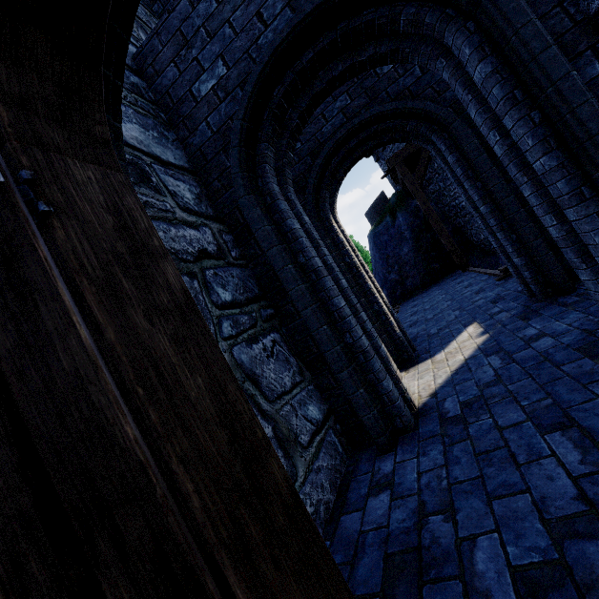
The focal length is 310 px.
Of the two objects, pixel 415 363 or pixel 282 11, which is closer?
pixel 282 11

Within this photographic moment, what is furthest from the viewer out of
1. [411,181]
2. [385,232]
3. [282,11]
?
[385,232]

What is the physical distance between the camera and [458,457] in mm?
1960

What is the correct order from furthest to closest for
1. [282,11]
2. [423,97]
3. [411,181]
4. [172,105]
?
1. [411,181]
2. [423,97]
3. [172,105]
4. [282,11]

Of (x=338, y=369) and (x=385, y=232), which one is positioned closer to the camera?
(x=338, y=369)

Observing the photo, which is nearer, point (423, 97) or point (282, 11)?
point (282, 11)

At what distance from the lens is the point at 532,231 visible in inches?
141

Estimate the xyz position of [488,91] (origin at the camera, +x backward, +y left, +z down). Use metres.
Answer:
(-2.19, -1.36, -1.50)

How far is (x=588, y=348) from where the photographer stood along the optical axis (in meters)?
2.32

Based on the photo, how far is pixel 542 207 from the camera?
2.40 meters

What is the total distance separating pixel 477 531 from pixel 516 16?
2.87 metres

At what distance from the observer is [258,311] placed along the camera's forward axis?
2.73 metres

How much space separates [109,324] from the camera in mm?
763

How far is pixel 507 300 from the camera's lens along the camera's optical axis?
183 inches

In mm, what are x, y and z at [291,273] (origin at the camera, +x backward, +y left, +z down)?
(-2606, 70, -224)

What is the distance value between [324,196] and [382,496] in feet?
12.7

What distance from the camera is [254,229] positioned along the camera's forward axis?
2649 millimetres

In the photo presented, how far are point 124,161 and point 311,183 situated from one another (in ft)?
11.3

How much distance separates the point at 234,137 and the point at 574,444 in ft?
10.1

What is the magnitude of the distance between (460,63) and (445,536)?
325cm

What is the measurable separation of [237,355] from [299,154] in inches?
147

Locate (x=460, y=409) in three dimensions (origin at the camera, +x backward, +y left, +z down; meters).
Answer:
(-2.48, -1.30, 0.89)

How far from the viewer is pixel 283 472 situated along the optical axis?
3.30ft
